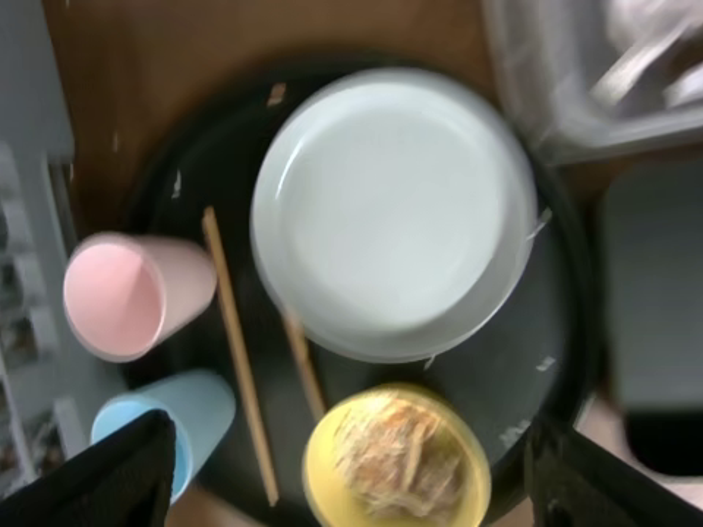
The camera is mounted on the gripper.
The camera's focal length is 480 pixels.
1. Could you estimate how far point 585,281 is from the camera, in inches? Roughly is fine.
That's 12in.
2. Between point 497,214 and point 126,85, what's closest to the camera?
Point 497,214.
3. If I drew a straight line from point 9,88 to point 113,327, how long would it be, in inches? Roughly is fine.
The distance is about 8in.
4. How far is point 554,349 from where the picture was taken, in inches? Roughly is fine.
Roughly 13in.
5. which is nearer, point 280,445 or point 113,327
Point 113,327, by the look of it.
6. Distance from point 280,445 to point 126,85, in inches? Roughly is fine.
I get 12in.
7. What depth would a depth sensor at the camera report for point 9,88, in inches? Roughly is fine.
About 14in from the camera.
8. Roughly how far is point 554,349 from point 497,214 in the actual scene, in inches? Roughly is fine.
Around 4in, point to point.
